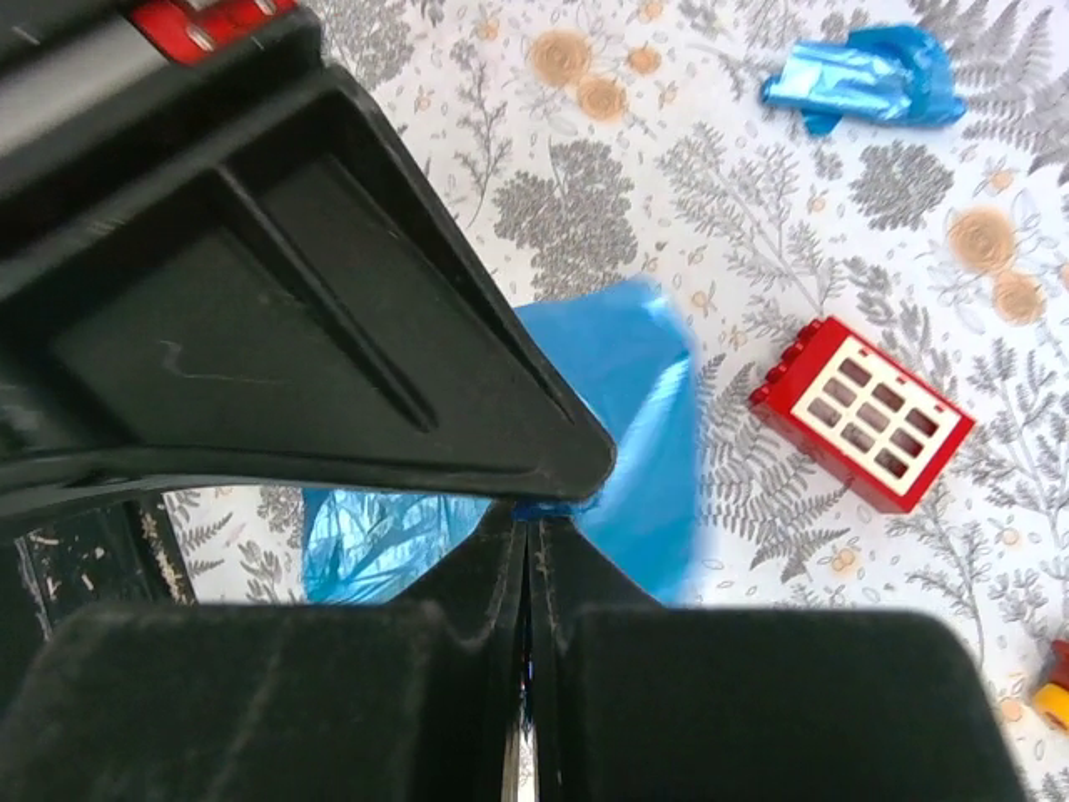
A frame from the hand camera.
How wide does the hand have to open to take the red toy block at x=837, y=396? 0.068m
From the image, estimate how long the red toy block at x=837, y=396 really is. 0.102m
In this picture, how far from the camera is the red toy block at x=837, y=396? 0.354m
